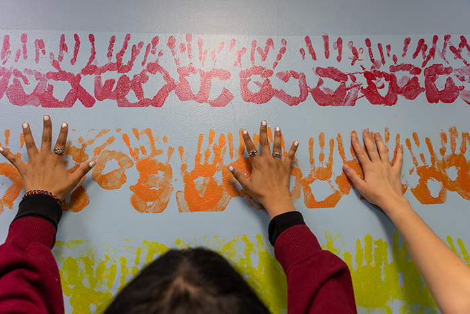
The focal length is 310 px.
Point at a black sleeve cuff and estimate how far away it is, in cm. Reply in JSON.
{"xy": [40, 208], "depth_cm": 54.6}
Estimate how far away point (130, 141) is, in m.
0.64
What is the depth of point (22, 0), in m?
0.67
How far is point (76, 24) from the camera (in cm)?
66.8
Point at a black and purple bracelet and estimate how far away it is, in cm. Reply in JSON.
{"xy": [41, 193], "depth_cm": 56.1}
